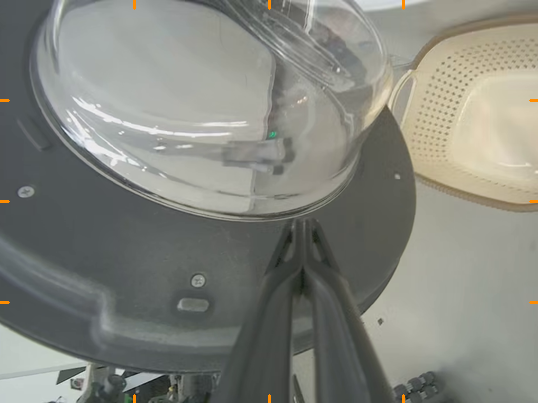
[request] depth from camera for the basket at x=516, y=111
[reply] Maybe 39.5 centimetres.
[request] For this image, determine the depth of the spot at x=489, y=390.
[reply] The depth is 38.1 centimetres.
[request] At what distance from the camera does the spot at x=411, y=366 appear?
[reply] About 50.5 centimetres.
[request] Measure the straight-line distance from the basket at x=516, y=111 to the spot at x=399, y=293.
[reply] Around 39.4 centimetres.
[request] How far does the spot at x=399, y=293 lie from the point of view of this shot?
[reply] Roughly 56.1 centimetres from the viewpoint.
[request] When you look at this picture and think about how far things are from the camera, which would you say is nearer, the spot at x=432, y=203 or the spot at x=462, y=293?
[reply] Looks like the spot at x=462, y=293.
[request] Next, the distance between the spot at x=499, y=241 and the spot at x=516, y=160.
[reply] Somewhere around 13.2 centimetres.
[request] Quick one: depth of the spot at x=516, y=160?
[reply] That's 39.5 centimetres.
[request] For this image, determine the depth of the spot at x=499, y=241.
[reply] Approximately 40.4 centimetres.
